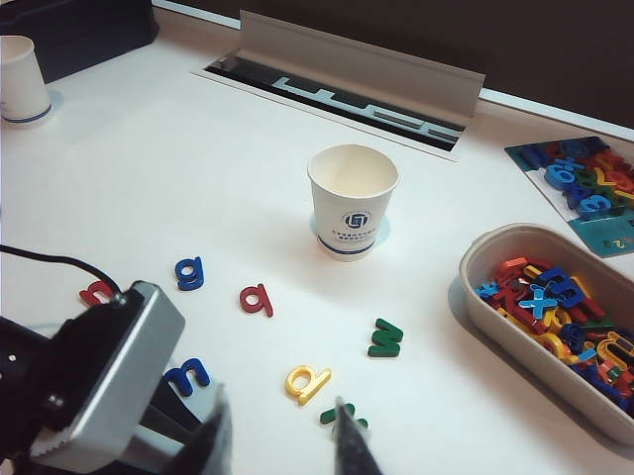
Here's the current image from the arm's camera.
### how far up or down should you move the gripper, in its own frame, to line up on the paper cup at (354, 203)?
down: 7.9 centimeters

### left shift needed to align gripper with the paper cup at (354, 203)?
nope

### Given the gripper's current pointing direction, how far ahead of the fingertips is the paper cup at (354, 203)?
roughly 24.9 centimeters

